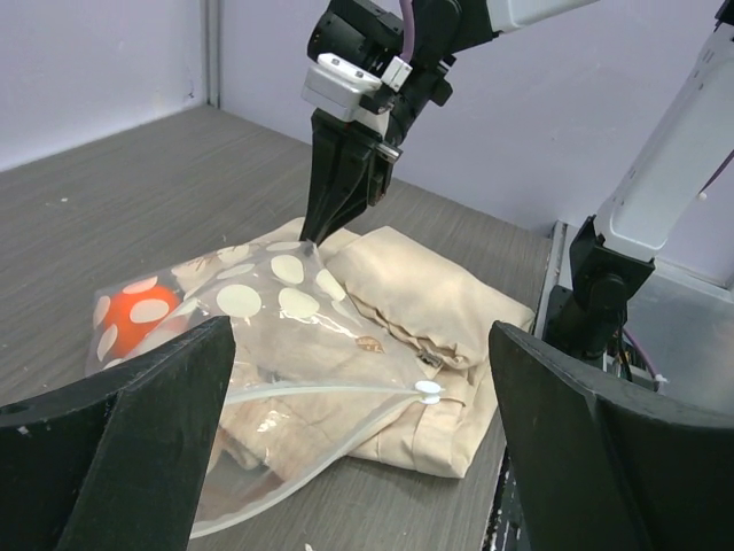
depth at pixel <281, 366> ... 27.8cm
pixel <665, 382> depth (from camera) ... 52.3cm
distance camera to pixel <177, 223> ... 57.3cm
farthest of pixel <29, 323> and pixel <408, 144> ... Pixel <408, 144>
